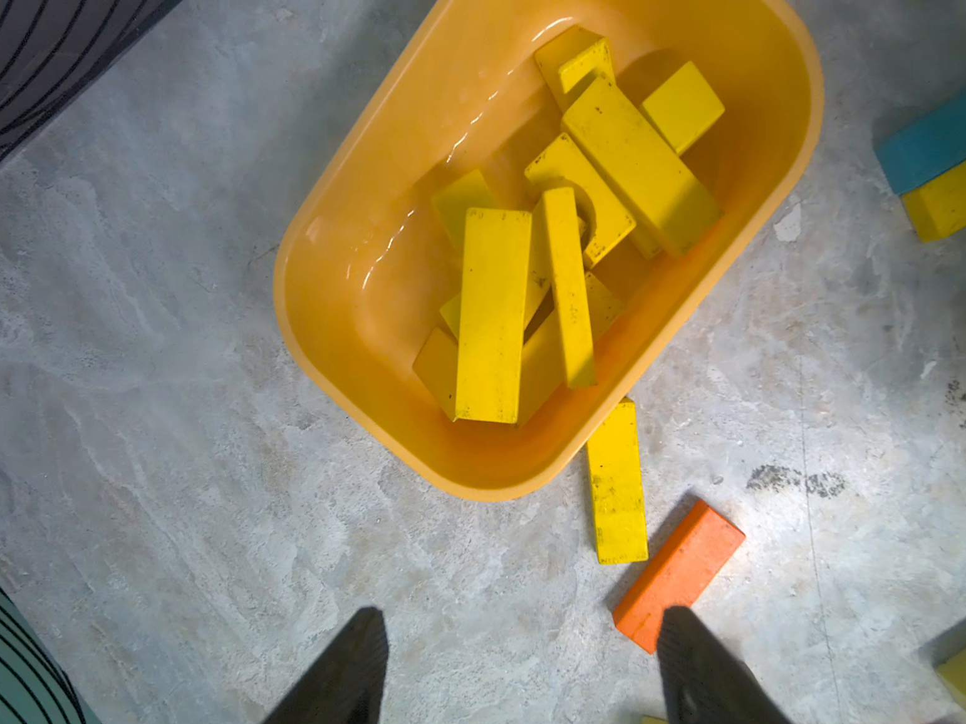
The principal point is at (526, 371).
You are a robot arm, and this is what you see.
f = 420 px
What is the camera-relative position of the orange bar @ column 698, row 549, in metres, with the axes x right, y down, z forward?
=> (0.103, 0.092, 0.246)
